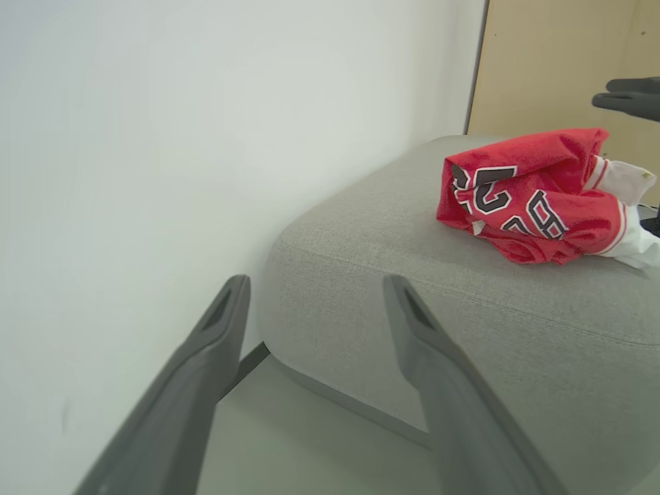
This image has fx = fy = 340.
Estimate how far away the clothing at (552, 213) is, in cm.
36.1
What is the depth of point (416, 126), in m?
1.148
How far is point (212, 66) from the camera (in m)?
0.450
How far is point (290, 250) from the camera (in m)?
0.505
